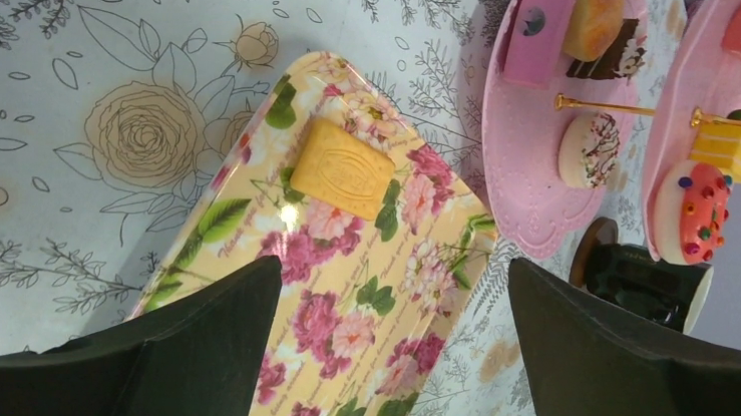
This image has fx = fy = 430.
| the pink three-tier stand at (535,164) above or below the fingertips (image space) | above |
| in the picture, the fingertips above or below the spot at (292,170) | below |
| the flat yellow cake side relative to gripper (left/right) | left |
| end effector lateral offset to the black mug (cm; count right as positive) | 26.0 |
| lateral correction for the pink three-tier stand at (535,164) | right |
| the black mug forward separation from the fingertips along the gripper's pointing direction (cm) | 15.1 |
